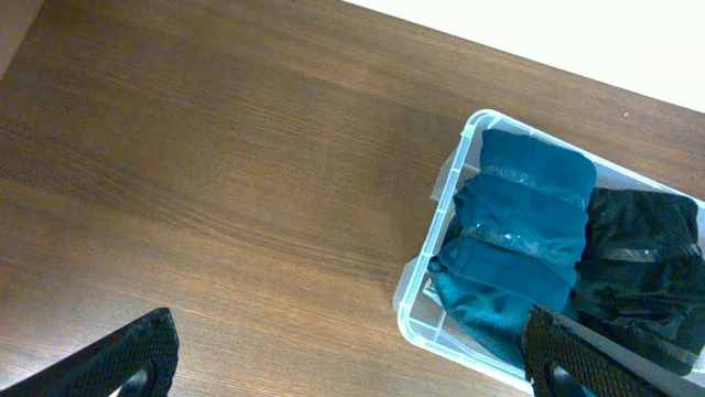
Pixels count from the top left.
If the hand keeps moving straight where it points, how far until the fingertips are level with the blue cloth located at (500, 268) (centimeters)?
23.7
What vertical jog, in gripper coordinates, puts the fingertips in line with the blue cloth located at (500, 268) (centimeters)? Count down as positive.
16.0
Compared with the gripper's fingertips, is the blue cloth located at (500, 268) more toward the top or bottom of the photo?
Top.
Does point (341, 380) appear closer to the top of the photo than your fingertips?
No.
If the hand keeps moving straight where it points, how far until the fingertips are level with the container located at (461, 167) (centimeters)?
31.5
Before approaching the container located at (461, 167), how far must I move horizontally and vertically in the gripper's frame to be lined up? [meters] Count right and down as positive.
0.122, 0.075
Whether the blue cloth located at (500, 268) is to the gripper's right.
Yes.
